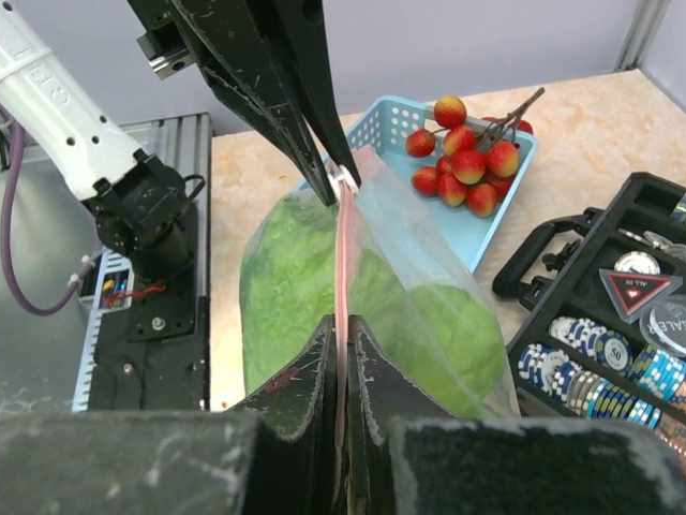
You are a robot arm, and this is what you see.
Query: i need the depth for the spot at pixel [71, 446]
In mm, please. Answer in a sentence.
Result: The depth of the spot at pixel [71, 446] is 33 mm.
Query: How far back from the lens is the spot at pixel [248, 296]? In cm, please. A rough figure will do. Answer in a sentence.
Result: The estimated depth of the spot at pixel [248, 296] from the camera is 22 cm.
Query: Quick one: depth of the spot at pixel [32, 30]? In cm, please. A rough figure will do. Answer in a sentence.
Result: The spot at pixel [32, 30] lies at roughly 39 cm from the camera.
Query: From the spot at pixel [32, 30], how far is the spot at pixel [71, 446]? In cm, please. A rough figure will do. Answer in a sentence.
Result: Taking depth into account, the spot at pixel [32, 30] and the spot at pixel [71, 446] are 47 cm apart.
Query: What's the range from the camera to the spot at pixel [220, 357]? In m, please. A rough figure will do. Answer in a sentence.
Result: The camera is separated from the spot at pixel [220, 357] by 0.48 m.
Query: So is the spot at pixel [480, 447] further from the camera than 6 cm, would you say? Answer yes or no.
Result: No
